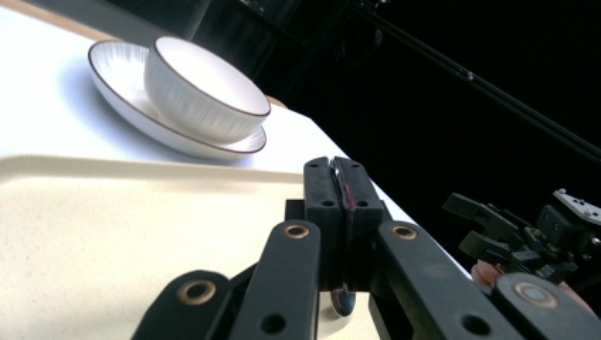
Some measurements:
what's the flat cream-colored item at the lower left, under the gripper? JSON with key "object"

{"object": "tray"}

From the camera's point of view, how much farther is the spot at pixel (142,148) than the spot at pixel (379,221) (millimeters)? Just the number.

178

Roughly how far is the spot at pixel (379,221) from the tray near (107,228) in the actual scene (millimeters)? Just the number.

166

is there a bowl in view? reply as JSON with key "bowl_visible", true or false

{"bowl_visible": true}

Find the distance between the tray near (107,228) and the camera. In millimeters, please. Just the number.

177

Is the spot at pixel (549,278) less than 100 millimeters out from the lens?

no

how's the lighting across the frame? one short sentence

The table on the left is brightly lit, while the background at the upper right is nearly black.

